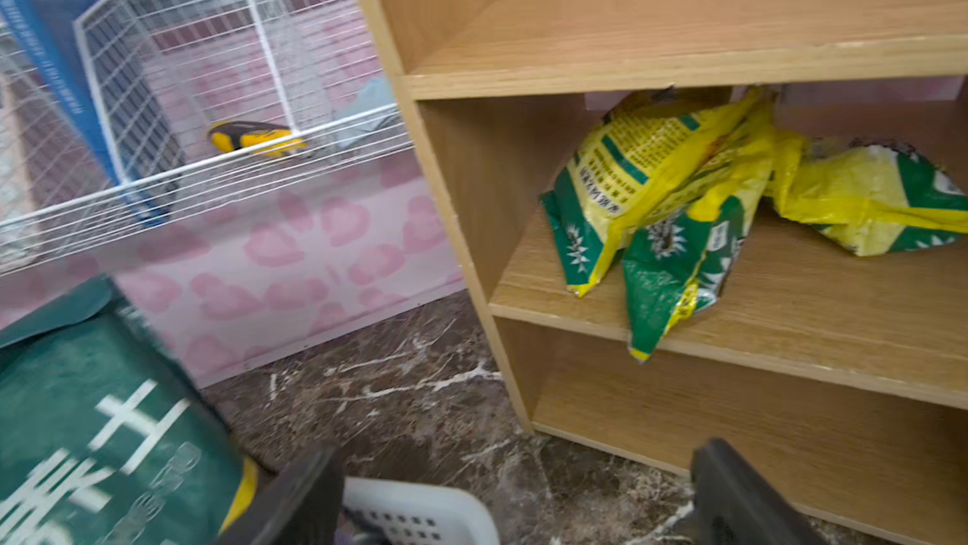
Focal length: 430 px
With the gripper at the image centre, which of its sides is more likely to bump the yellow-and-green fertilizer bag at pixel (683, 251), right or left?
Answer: Right.
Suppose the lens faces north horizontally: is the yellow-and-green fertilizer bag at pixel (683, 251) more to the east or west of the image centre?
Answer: East.
